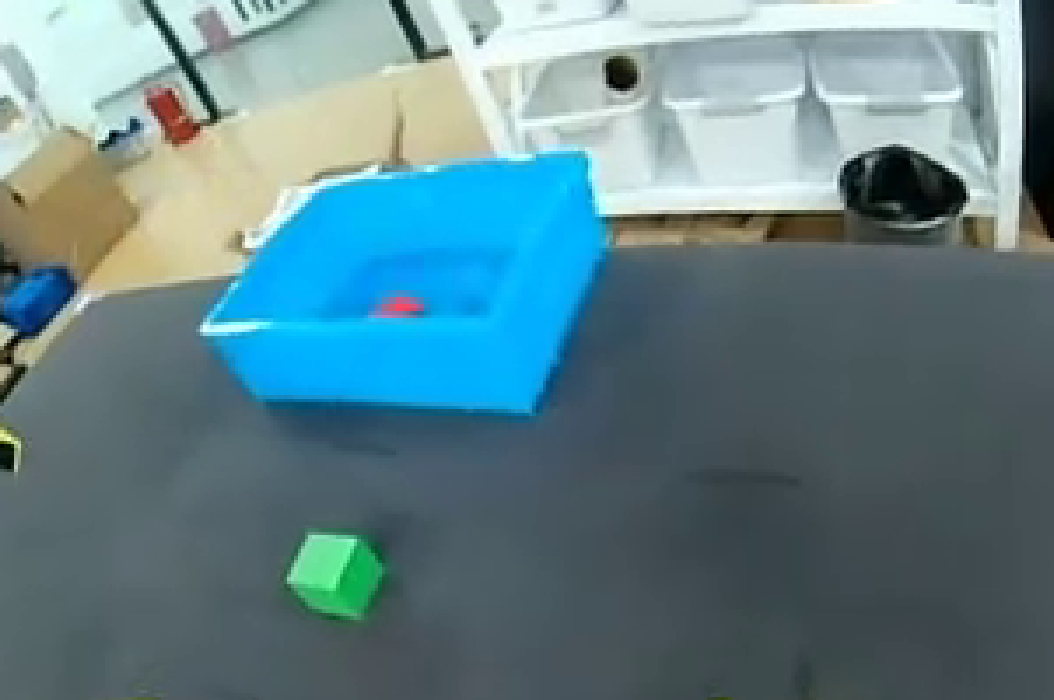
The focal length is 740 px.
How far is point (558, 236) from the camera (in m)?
0.400
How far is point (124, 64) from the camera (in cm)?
369.4
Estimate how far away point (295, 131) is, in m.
3.091
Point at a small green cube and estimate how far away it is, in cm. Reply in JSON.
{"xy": [327, 572], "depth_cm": 34.3}
